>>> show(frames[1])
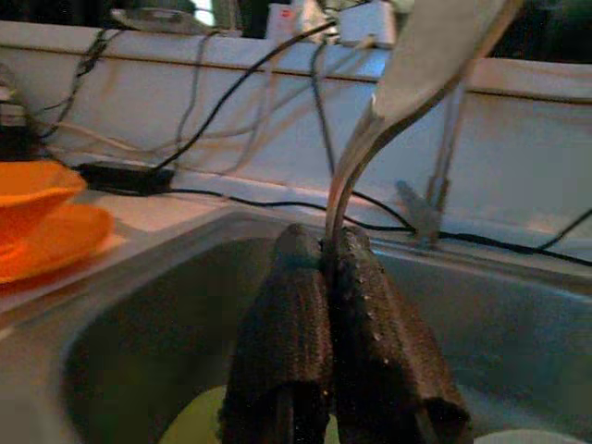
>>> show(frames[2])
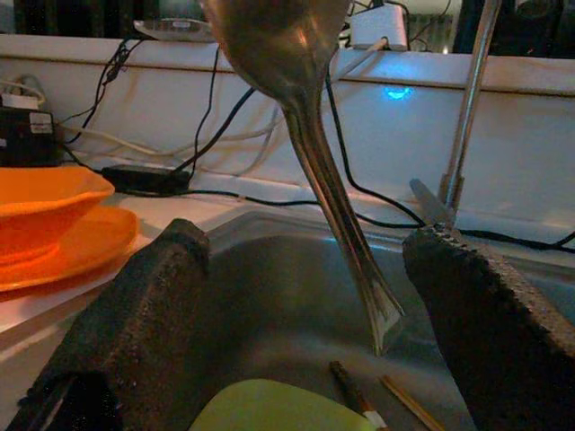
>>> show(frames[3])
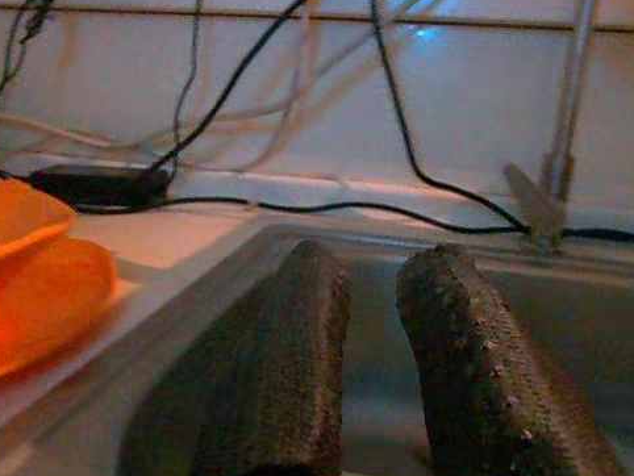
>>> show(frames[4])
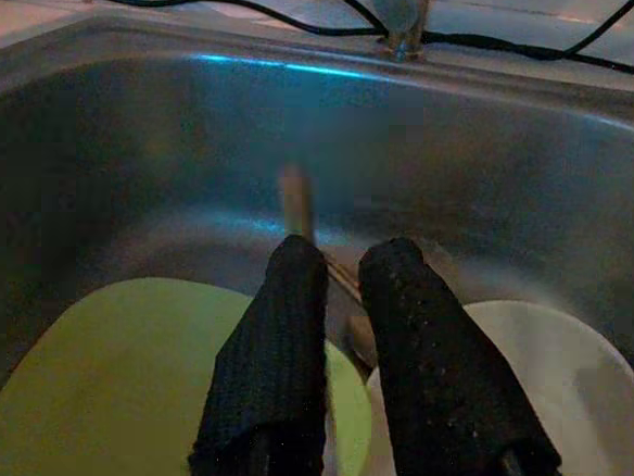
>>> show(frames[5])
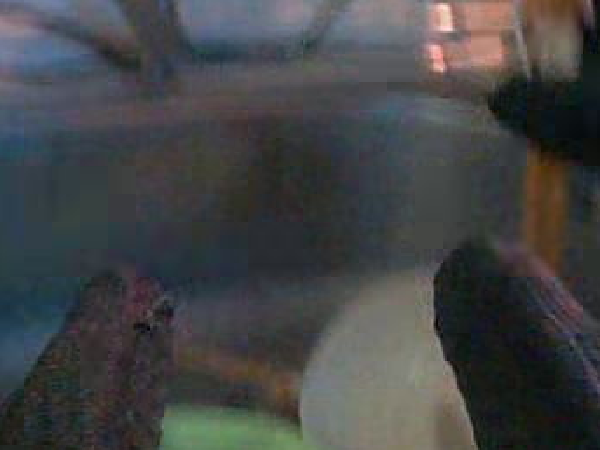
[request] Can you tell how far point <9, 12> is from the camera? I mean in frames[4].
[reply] 36.0 cm
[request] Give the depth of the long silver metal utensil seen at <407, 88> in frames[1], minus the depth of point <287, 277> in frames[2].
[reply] -37.8 cm
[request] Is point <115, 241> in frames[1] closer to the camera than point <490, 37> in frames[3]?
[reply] yes
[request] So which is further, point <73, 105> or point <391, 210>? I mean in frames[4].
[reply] point <391, 210>
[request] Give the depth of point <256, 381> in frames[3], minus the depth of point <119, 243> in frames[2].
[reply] -26.4 cm
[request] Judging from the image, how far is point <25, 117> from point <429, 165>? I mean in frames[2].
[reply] 64.5 cm
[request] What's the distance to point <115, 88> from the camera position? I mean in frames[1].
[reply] 58.8 cm
